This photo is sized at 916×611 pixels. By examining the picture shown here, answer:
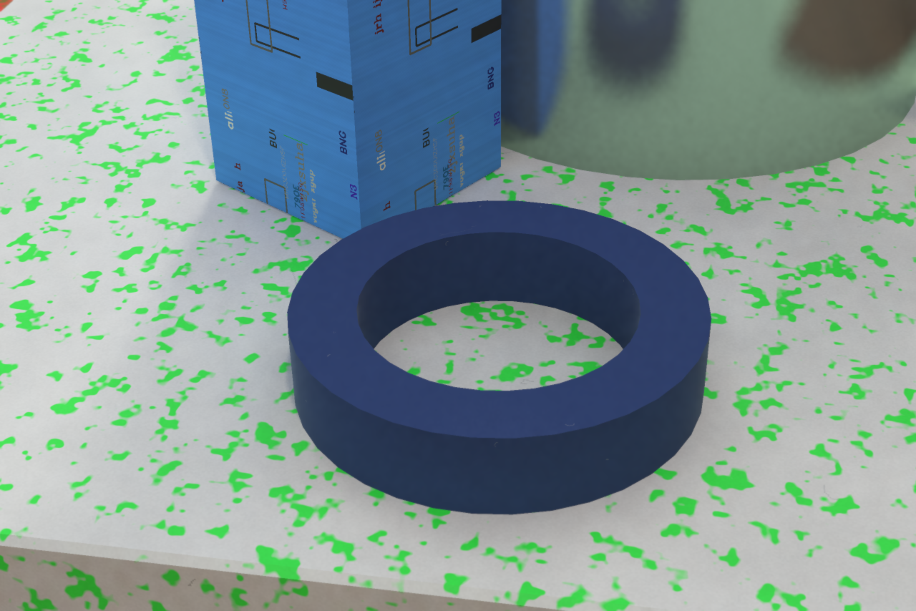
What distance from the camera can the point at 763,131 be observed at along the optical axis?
0.48 metres

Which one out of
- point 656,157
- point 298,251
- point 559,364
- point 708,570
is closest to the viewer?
point 708,570

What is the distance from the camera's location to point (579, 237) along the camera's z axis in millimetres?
413

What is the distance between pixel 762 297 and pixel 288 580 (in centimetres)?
17.3

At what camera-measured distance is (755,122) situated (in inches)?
18.83

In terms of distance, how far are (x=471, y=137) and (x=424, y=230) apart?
0.07m

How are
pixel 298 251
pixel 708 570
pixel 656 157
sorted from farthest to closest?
pixel 656 157 → pixel 298 251 → pixel 708 570

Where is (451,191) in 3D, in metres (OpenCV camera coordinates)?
(-0.002, -0.038, 0.480)

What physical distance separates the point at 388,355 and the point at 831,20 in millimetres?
186

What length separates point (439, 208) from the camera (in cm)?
42.8

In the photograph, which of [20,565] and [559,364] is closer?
[20,565]

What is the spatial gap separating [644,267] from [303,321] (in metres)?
0.10

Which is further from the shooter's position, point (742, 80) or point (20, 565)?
point (742, 80)

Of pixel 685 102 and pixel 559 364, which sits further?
pixel 685 102

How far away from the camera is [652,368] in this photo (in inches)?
14.16

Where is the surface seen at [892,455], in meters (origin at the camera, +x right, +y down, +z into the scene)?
(0.111, 0.038, 0.367)

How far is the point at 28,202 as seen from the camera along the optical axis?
483 mm

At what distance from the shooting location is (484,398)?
13.80 inches

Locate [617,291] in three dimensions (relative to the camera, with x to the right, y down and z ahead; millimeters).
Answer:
(45, -4, 402)

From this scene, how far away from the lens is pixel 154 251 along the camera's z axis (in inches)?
17.94

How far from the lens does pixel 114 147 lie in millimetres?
516

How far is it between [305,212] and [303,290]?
0.261ft

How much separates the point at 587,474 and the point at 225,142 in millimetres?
195
